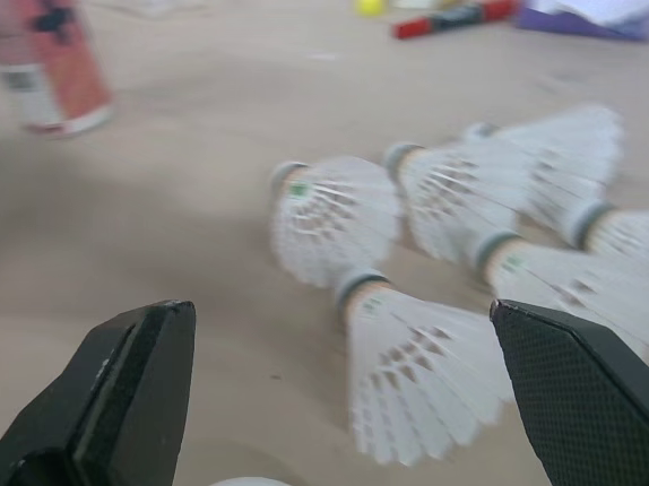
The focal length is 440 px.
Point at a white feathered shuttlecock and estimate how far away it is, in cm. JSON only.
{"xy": [465, 187], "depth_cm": 23.5}
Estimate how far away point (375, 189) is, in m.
0.23
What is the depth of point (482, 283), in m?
0.22
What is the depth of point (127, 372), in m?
0.07
